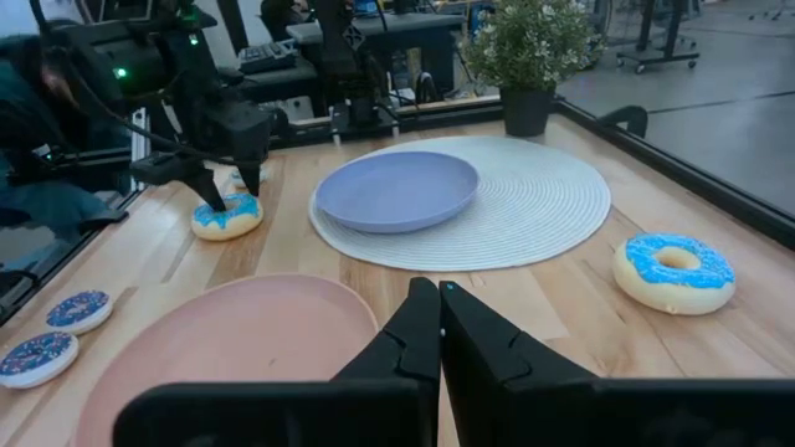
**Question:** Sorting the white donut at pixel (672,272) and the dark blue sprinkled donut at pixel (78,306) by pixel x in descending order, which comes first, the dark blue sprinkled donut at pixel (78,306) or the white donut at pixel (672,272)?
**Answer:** the white donut

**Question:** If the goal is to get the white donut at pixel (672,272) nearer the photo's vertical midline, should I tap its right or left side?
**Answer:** right

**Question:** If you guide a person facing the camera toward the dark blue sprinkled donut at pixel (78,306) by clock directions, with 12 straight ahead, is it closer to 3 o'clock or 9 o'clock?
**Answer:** 3 o'clock

